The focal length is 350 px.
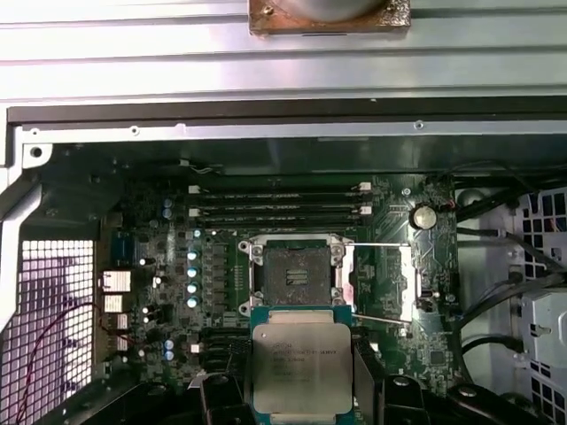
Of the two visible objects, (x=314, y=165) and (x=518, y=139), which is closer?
(x=518, y=139)

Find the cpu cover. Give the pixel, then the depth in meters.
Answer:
[384,282], 0.310 meters

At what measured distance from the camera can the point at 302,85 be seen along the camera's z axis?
1.120 ft

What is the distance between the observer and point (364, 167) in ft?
0.975

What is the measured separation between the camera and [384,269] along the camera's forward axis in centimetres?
31.1

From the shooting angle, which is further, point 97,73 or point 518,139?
point 97,73

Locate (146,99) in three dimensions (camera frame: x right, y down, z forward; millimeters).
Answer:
(-132, -114, 342)

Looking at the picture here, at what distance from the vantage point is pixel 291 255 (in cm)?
31.0

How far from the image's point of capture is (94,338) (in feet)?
0.910

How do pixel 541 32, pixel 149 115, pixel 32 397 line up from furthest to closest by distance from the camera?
pixel 541 32 → pixel 32 397 → pixel 149 115

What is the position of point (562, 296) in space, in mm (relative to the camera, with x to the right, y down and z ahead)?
(182, 52, 226)

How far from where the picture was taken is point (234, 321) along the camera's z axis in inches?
12.21

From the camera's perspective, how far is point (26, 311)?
0.684ft

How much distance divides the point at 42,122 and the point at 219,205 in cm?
16.0

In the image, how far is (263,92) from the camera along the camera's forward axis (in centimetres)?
34.1

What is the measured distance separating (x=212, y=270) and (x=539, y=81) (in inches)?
14.03

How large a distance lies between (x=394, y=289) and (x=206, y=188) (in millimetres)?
189

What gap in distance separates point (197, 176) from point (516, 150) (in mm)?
249
